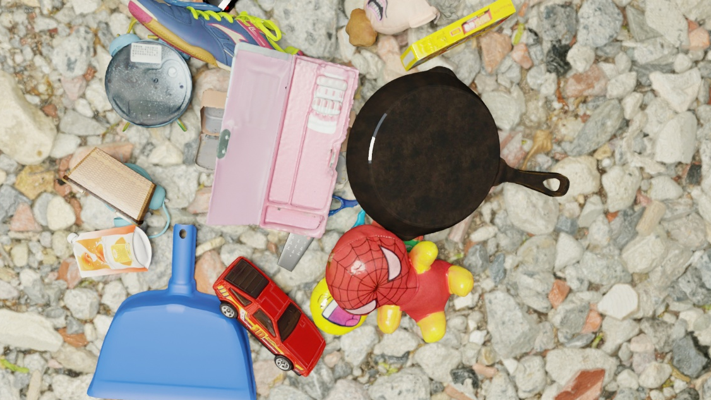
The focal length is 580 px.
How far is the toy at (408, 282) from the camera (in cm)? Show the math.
Opposite edges: (337, 242), (466, 295)
Physical size ≈ 19.8 cm
Apparent size = sqrt((466 - 337)^2 + (295 - 242)^2) = 139 px
Depth = focal length * physical size / apparent size = 580 * 19.8 / 139 = 82.6 cm
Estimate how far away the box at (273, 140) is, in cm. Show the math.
Opposite edges: (299, 54), (265, 228)
Physical size ≈ 23.0 cm
Apparent size = sqrt((299 - 265)^2 + (228 - 54)^2) = 177 px
Depth = focal length * physical size / apparent size = 580 * 23.0 / 177 = 75.4 cm
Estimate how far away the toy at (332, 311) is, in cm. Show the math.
Opposite edges: (314, 287), (359, 326)
Physical size ≈ 8.8 cm
Apparent size = sqrt((359 - 314)^2 + (326 - 287)^2) = 60 px
Depth = focal length * physical size / apparent size = 580 * 8.8 / 60 = 85.1 cm
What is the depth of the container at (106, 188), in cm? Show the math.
Opposite edges: (72, 168), (145, 215)
Physical size ≈ 11.7 cm
Apparent size = sqrt((145 - 72)^2 + (215 - 168)^2) = 87 px
Depth = focal length * physical size / apparent size = 580 * 11.7 / 87 = 78.0 cm
